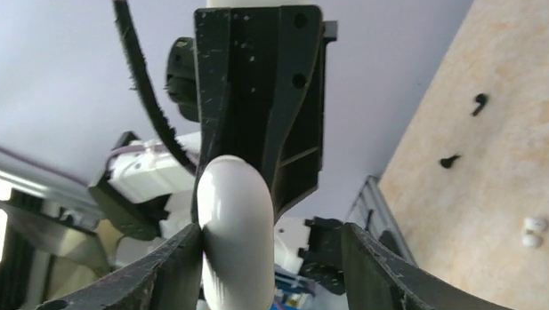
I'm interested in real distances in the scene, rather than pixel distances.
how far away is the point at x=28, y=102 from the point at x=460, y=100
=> About 81.9 centimeters
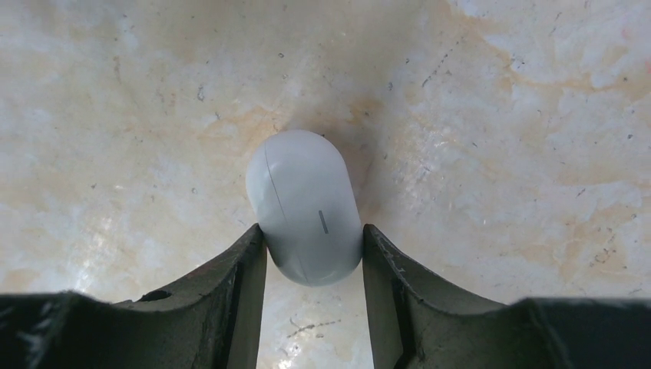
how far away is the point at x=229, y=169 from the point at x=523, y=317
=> About 14.0 centimeters
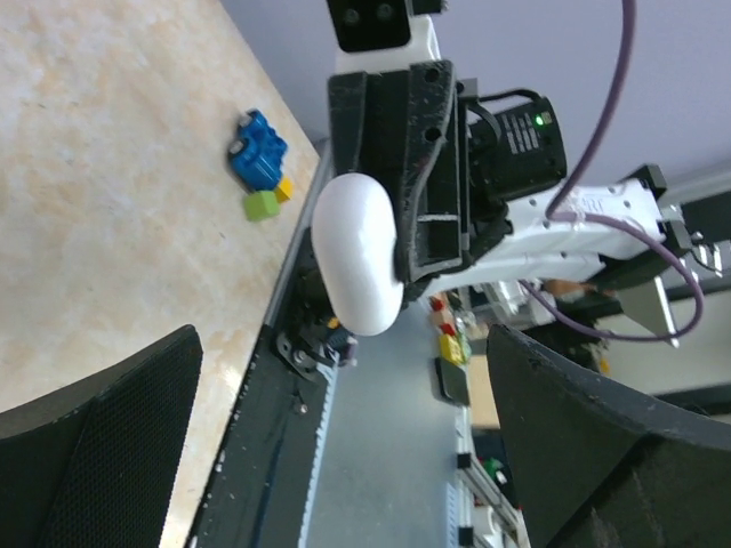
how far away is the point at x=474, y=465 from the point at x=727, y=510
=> About 86.3 centimeters
